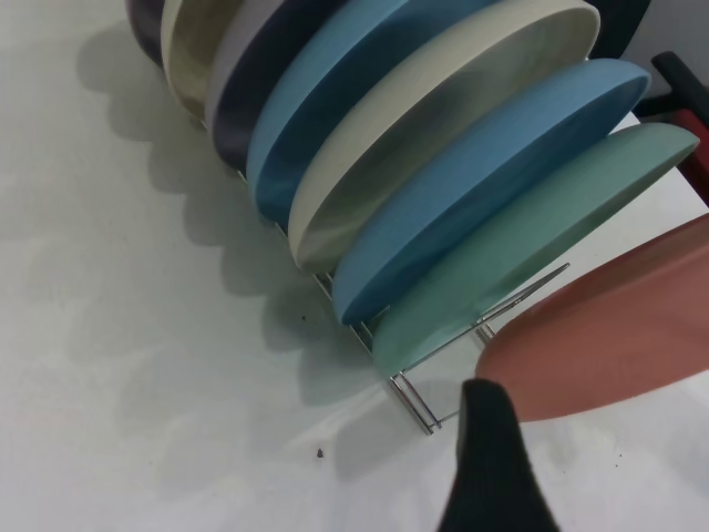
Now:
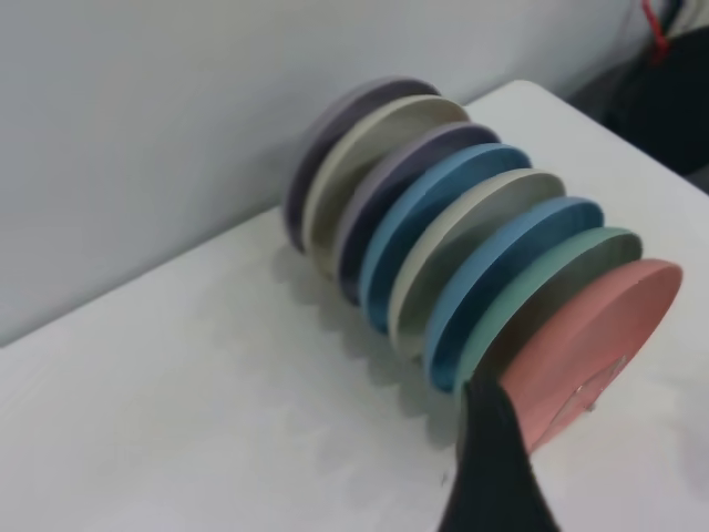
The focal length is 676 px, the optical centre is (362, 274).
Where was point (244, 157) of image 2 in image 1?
out of view
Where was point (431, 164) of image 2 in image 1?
out of view
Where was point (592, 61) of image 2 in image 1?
out of view
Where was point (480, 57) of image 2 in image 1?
out of view
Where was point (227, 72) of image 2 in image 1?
out of view
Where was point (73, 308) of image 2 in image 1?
out of view
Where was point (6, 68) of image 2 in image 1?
out of view
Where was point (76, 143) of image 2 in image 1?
out of view
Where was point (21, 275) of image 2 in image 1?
out of view
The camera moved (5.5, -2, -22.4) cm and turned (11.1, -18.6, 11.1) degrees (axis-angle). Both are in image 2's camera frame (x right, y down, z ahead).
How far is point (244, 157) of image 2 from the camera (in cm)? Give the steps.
Match in image 1: out of view, so can't triangulate
Estimated depth: about 64.5 cm
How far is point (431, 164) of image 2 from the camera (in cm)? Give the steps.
Match in image 1: out of view, so can't triangulate
Estimated depth: about 53.2 cm
